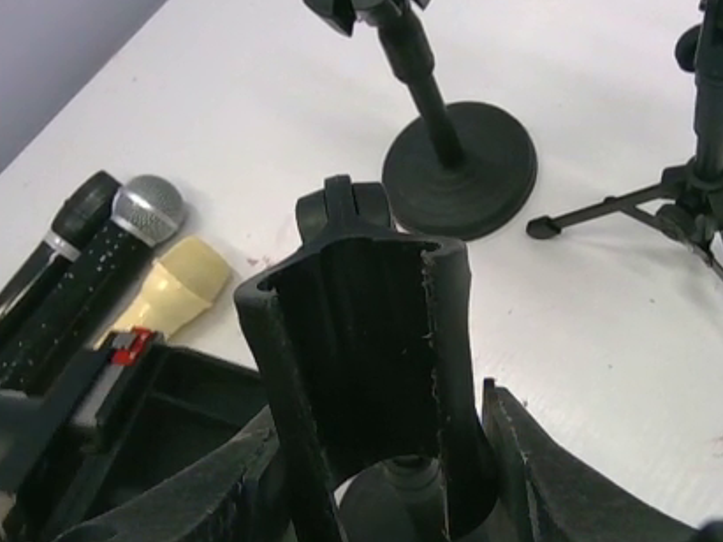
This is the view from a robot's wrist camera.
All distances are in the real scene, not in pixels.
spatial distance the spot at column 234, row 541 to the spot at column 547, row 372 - 35.2 cm
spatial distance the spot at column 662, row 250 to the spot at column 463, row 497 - 35.3 cm
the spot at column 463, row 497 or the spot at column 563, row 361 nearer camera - the spot at column 463, row 497
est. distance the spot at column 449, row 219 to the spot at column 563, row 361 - 12.4 cm
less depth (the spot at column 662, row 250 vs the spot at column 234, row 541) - the spot at column 234, row 541
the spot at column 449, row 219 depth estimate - 46.5 cm
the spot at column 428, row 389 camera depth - 11.7 cm
